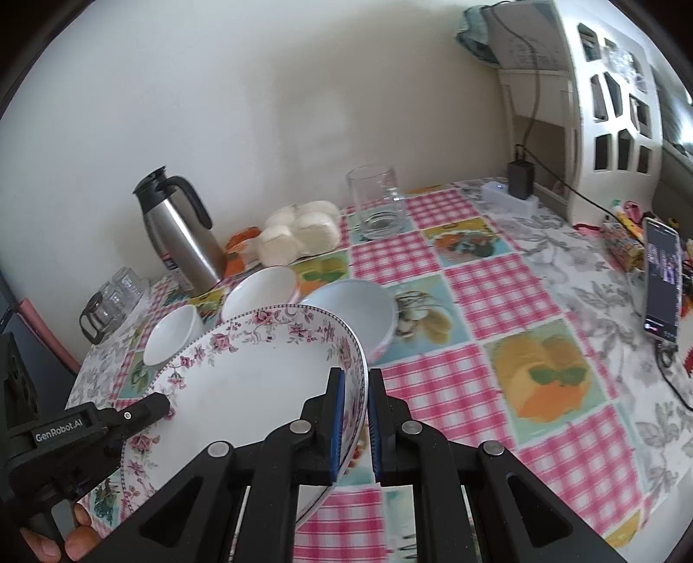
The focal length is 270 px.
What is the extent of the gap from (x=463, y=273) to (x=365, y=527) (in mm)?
318

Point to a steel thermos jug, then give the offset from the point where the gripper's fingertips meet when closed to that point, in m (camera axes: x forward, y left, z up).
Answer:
(177, 229), offset (0.289, 0.335, 0.183)

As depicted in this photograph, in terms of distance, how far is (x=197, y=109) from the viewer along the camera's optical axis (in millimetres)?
408

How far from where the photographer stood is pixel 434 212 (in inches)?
18.40

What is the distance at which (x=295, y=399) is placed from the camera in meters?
0.168

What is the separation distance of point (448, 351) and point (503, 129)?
607 mm

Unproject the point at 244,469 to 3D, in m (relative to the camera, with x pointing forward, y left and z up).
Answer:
(0.064, 0.032, -0.049)

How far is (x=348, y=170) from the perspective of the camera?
1.843 feet

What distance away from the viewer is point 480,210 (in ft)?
1.428

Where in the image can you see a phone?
(660, 277)

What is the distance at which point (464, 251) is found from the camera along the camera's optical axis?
0.363 meters

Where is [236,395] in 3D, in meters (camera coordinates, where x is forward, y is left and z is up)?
(0.183, 0.088, -0.069)

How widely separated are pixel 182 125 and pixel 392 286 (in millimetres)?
606

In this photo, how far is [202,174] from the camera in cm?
51.7

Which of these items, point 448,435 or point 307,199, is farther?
point 307,199

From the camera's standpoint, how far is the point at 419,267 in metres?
0.366

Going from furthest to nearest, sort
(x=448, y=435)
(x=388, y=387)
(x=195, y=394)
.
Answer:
(x=388, y=387) → (x=448, y=435) → (x=195, y=394)

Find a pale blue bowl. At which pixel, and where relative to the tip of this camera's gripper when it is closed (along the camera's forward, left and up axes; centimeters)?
(355, 307), offset (17.3, -0.4, 3.4)

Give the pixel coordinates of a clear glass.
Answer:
(377, 203)

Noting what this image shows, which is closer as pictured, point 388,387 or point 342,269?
point 388,387

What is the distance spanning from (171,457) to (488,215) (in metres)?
0.544
